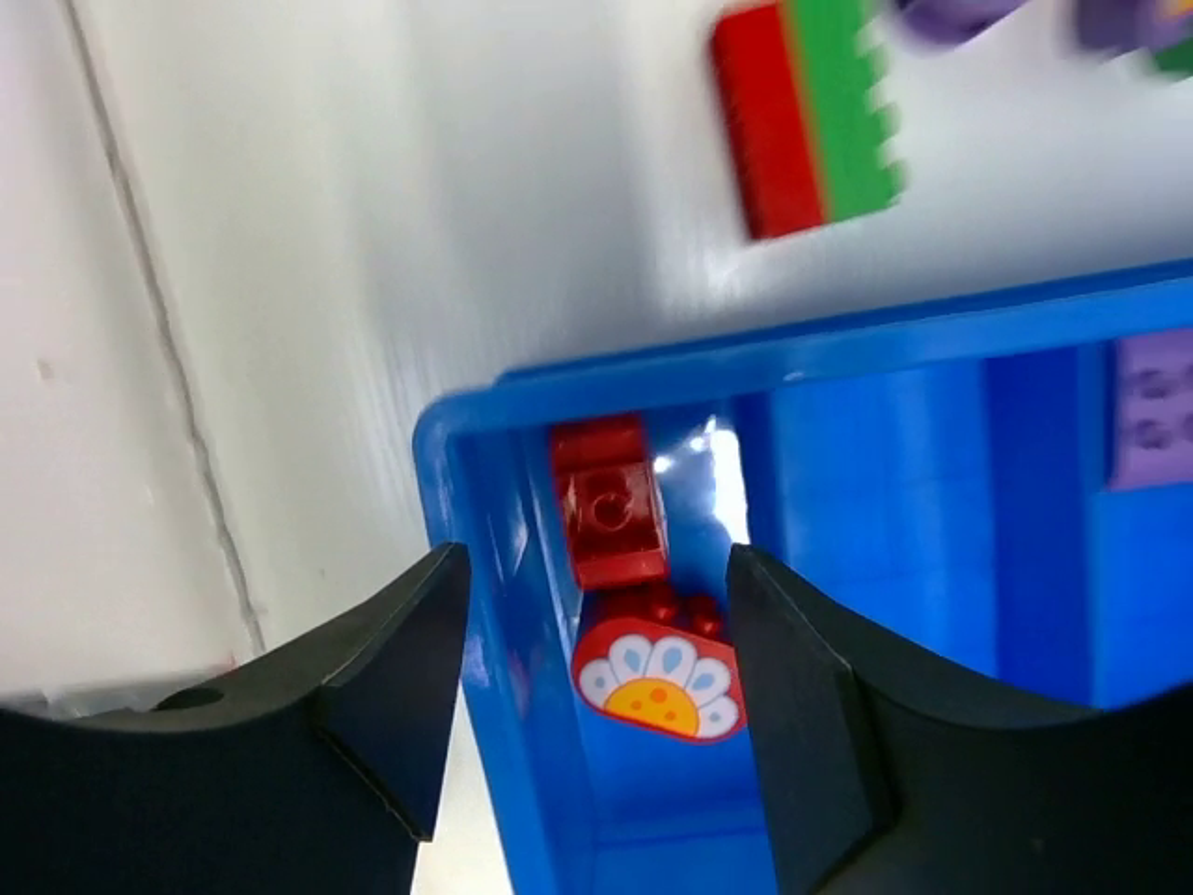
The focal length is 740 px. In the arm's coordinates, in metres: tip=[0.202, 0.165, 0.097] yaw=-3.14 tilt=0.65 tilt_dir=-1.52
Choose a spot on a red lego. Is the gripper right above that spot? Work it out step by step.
Red lego: at (606, 489)
Spot straight below the gripper: (607, 465)
Error right in the picture ≈ 0.000 m
Error up in the picture ≈ -0.008 m
Picture right, in the arm's axes = (cos(yaw), sin(yaw)) = (cos(-3.14), sin(-3.14)) = (-1.000, -0.002)
Picture up, in the arm's axes = (-sin(yaw), cos(yaw)) = (0.002, -1.000)
Move = error right * picture right + error up * picture up = 0.000 * (-1.000, -0.002) + (-0.008) * (0.002, -1.000) = (0.000, 0.008) m
Target = tip + move = (0.202, 0.165) + (0.000, 0.008) = (0.202, 0.173) m
Length of the move = sqrt(0.000^2 + 0.008^2) = 0.008 m
Lined up (within 0.02 m)? 0.008 < 0.02, so yes
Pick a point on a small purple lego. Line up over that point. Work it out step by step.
Small purple lego: at (1152, 414)
Spot straight below the gripper: (607, 465)
Error right in the picture ≈ 0.172 m
Error up in the picture ≈ 0.018 m
Picture right, in the arm's axes = (cos(yaw), sin(yaw)) = (cos(-3.14), sin(-3.14)) = (-1.000, -0.002)
Picture up, in the arm's axes = (-sin(yaw), cos(yaw)) = (0.002, -1.000)
Move = error right * picture right + error up * picture up = 0.172 * (-1.000, -0.002) + 0.018 * (0.002, -1.000) = (-0.172, -0.018) m
Target = tip + move = (0.202, 0.165) + (-0.172, -0.018) = (0.030, 0.147) m
Length of the move = sqrt((-0.172)^2 + (-0.018)^2) = 0.173 m
Lined up before moving (within 0.02 m)? 0.173 >= 0.02, so no
